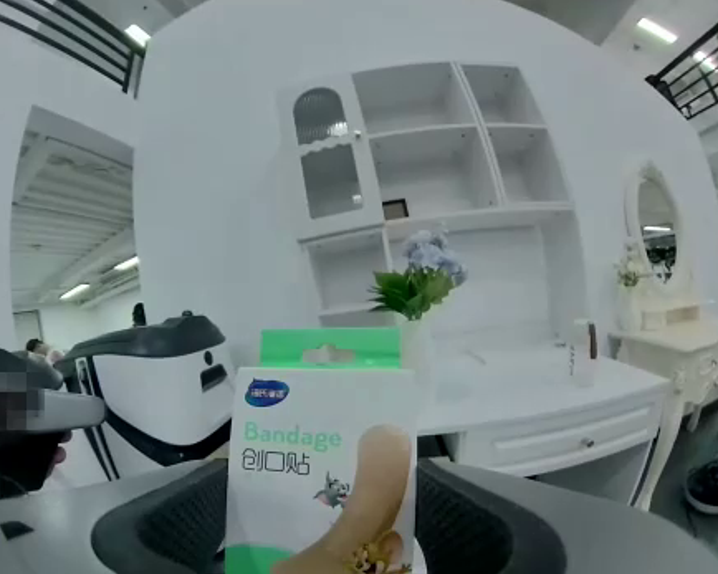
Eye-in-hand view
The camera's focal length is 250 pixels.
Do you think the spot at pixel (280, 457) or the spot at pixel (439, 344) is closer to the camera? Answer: the spot at pixel (280, 457)
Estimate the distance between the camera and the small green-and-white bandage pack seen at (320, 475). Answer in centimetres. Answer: 6.5 centimetres
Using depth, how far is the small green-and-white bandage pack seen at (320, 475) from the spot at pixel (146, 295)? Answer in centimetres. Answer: 168.8 centimetres
